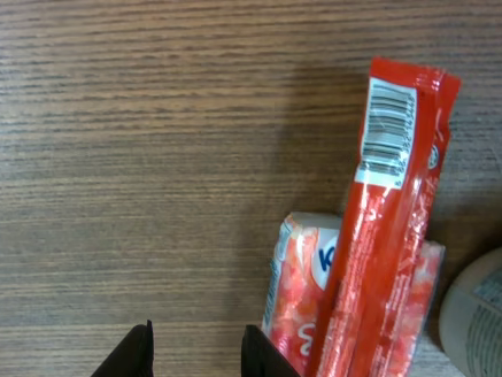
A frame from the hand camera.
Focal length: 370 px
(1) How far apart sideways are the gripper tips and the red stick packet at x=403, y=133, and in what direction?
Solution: Right by 6.2 cm
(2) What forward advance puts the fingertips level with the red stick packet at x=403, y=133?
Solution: About 3.9 cm
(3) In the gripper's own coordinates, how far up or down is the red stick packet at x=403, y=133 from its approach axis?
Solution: Up by 4.4 cm
